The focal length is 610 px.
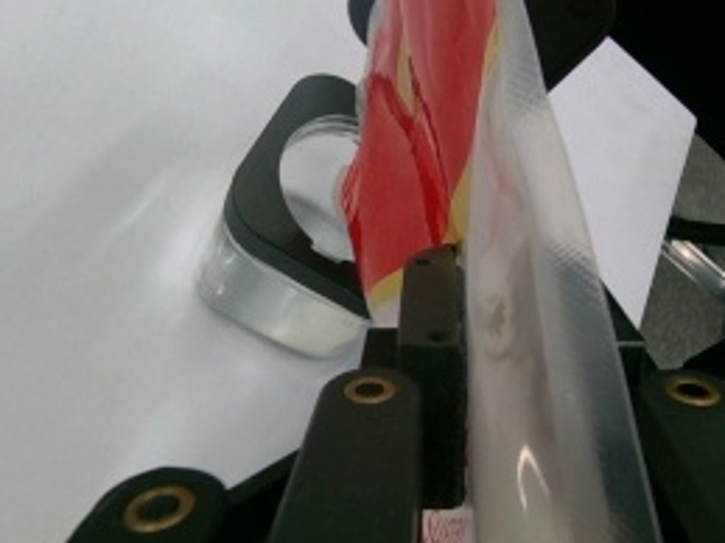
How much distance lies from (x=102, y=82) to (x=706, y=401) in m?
0.278

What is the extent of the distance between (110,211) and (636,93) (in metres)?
0.359

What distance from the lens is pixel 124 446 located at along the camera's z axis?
0.232 metres

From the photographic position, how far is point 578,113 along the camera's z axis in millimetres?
393

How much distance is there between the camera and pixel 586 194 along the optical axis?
371 mm

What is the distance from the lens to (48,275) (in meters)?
0.244

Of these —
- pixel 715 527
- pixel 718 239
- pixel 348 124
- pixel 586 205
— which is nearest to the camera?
pixel 715 527

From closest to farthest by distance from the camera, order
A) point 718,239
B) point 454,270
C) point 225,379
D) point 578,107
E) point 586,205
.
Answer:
point 454,270
point 225,379
point 586,205
point 578,107
point 718,239

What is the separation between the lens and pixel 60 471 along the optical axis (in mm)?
222

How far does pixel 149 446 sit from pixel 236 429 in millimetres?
32

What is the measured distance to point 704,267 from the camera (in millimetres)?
1389

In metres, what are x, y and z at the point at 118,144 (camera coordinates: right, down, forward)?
(-0.102, -0.054, 0.272)

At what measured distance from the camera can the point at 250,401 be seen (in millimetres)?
254

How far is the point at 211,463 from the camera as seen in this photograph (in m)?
0.240

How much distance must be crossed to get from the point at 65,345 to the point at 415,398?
201mm

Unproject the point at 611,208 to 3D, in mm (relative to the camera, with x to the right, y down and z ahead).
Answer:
(160, -41, 376)

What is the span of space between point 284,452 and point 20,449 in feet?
0.300

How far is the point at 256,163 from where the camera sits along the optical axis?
199mm

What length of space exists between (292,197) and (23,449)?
0.147 m

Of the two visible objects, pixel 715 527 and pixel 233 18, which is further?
pixel 233 18

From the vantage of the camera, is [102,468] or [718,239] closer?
[102,468]

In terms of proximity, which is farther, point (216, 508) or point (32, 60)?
point (32, 60)

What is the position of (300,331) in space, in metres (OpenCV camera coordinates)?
(-0.025, 0.025, 0.256)
